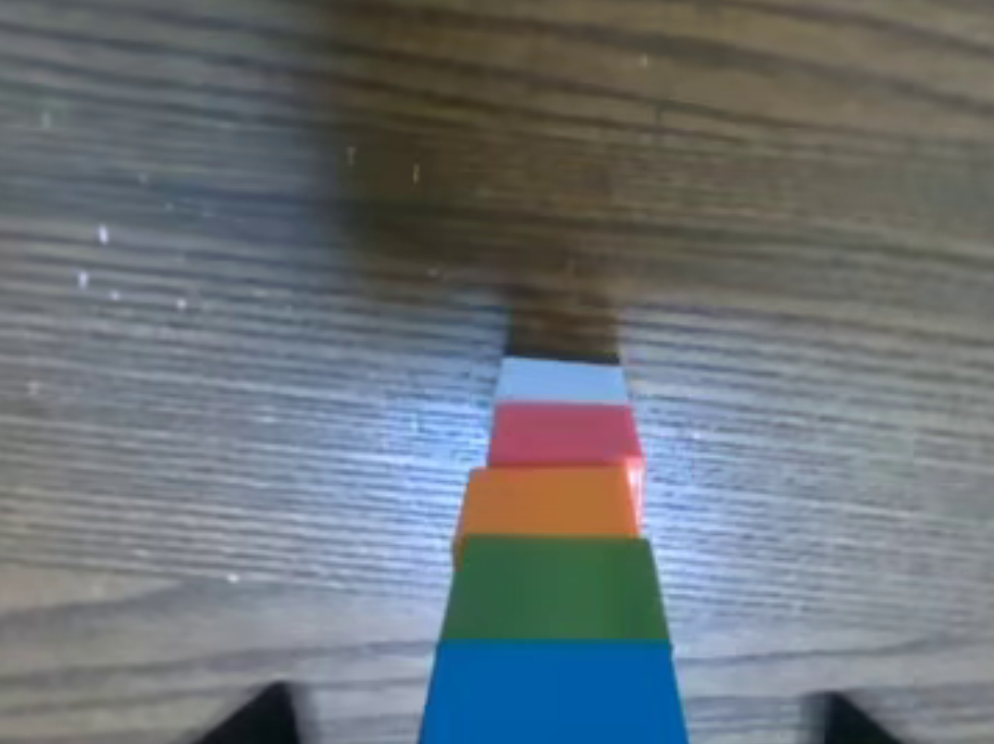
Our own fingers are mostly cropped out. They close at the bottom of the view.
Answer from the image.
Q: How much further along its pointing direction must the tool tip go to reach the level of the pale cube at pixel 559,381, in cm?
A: 9.4 centimetres
